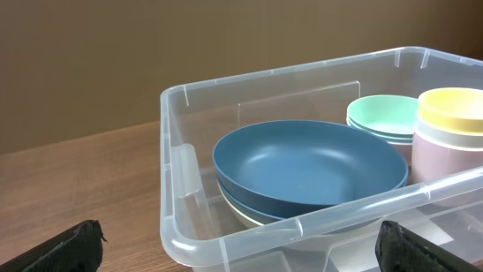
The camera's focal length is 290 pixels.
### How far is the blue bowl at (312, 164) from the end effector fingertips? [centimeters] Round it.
29 cm

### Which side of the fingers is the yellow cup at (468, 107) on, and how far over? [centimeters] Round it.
22 cm right

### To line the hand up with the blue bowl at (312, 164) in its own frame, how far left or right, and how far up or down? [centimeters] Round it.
9 cm right, 13 cm down

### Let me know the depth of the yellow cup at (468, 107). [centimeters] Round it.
27 cm

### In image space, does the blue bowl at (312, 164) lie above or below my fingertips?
above

